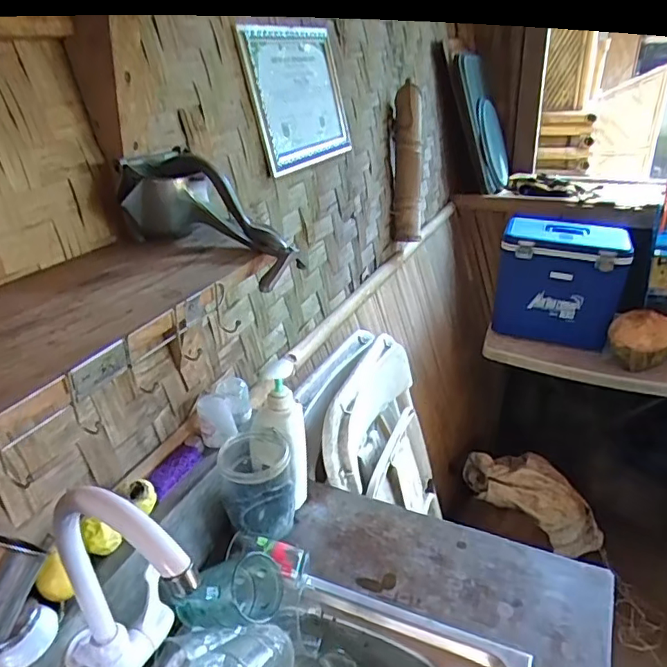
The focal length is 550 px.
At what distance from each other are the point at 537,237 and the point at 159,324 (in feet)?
4.803

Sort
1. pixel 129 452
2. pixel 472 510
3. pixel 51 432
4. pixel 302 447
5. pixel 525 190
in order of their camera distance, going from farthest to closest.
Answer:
pixel 525 190 → pixel 472 510 → pixel 302 447 → pixel 129 452 → pixel 51 432

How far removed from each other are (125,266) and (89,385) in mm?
220

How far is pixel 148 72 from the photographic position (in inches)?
30.97

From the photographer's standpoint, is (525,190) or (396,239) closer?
(396,239)

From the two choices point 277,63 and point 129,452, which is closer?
point 129,452

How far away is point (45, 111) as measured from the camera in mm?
630

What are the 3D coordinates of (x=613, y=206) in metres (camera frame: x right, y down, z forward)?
(0.983, -0.446, 1.940)

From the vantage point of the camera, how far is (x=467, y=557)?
75.8cm

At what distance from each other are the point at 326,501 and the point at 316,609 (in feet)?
0.630

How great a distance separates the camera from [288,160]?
1071 mm

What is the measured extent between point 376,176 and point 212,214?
2.836ft

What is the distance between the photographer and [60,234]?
652 mm

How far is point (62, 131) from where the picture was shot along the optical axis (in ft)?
2.123

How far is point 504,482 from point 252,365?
1.062 meters

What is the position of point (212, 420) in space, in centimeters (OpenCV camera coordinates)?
(-18.1, 12.9, 82.4)

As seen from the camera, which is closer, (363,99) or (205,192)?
(205,192)

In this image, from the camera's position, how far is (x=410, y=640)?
2.162 feet

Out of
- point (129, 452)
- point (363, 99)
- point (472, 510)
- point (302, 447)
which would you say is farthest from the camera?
point (472, 510)

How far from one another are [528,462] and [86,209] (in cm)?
158.5

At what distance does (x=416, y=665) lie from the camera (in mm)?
644

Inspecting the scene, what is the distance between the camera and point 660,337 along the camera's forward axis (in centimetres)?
154.0

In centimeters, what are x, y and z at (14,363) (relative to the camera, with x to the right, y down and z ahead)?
(-25.7, 2.4, 44.5)
